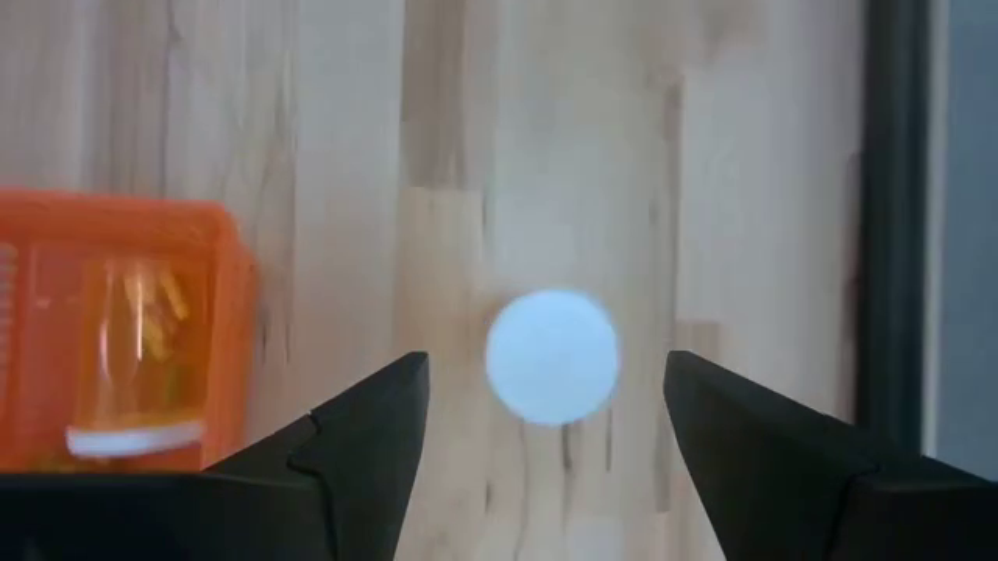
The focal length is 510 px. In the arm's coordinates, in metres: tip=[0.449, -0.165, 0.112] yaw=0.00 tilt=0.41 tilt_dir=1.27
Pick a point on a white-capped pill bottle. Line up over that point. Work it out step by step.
White-capped pill bottle: pixel (549, 357)
Spot straight below the gripper: (512, 346)
Offset right in the picture ≈ 0.012 m
Offset up in the picture ≈ -0.004 m
Picture right, in the arm's axes = (cos(yaw), sin(yaw)) = (cos(0.00), sin(0.00)) = (1.000, 0.000)
Picture up, in the arm's axes = (-sin(yaw), cos(yaw)) = (0.000, 1.000)
Move = offset right * picture right + offset up * picture up = 0.012 * (1.000, 0.000) + (-0.004) * (0.000, 1.000) = (0.012, -0.004) m
Target = tip + move = (0.449, -0.165) + (0.012, -0.004) = (0.461, -0.169) m
Distance to move = sqrt(0.012^2 + (-0.004)^2) = 0.013 m
Lined up already (within 0.02 m)? 0.013 < 0.02, so yes
